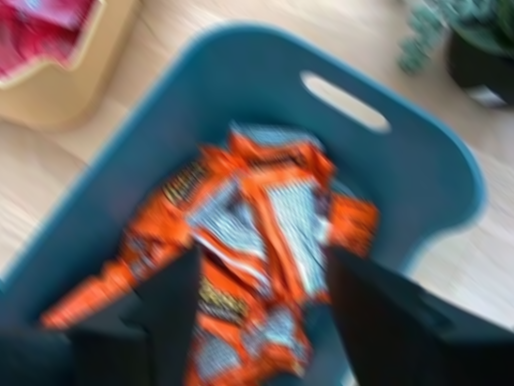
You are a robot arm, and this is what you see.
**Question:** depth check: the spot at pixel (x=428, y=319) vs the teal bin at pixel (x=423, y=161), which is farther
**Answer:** the teal bin at pixel (x=423, y=161)

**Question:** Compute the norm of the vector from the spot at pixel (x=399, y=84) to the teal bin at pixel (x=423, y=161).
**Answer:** 105 mm

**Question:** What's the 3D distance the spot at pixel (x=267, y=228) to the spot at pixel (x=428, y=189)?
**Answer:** 78 mm

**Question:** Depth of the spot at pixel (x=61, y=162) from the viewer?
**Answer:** 224 mm

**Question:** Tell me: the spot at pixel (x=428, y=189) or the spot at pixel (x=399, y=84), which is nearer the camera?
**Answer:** the spot at pixel (x=428, y=189)

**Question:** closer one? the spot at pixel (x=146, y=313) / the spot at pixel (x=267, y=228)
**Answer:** the spot at pixel (x=146, y=313)

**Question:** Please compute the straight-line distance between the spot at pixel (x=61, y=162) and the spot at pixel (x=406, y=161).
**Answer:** 208 mm

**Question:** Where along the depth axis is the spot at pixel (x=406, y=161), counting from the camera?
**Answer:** 172 mm

